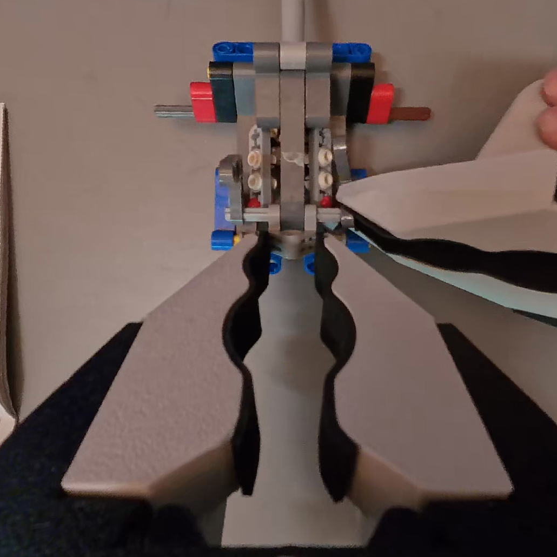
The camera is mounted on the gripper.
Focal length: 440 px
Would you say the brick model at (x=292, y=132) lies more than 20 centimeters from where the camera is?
no
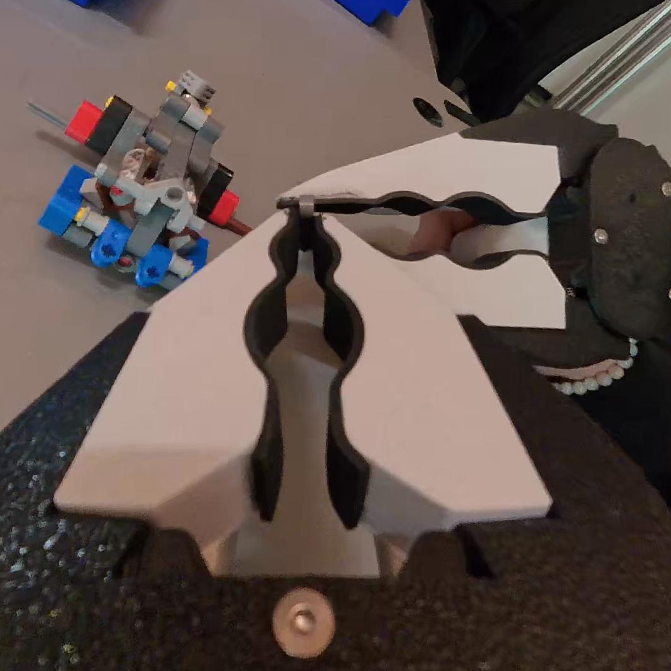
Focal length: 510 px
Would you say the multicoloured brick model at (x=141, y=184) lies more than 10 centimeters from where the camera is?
yes
